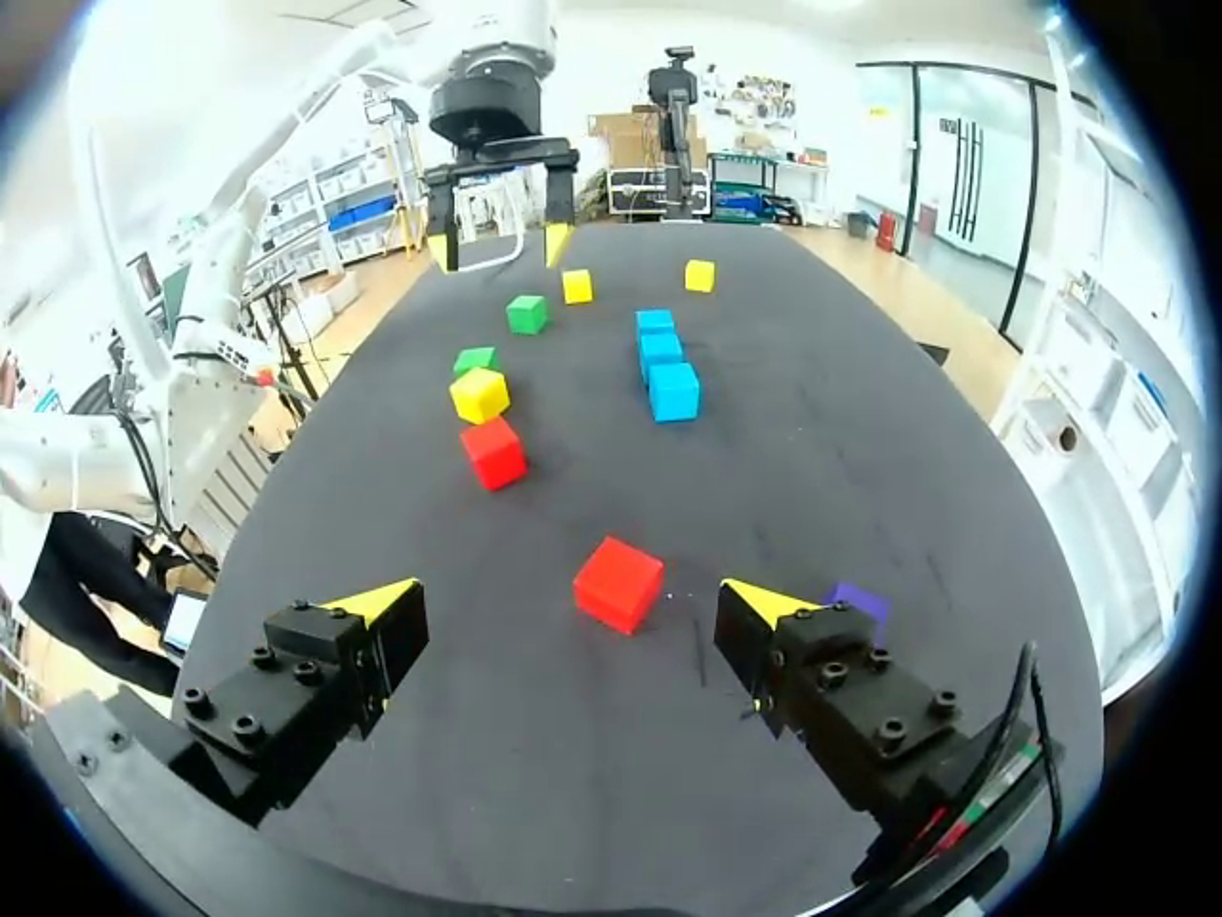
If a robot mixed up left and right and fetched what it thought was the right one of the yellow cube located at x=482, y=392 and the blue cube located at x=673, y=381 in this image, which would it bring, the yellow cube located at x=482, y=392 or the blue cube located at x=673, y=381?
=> the yellow cube
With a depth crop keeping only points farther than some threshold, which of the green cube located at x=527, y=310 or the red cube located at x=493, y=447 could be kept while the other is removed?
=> the green cube
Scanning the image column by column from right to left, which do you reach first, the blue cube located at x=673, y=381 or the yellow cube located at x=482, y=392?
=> the blue cube
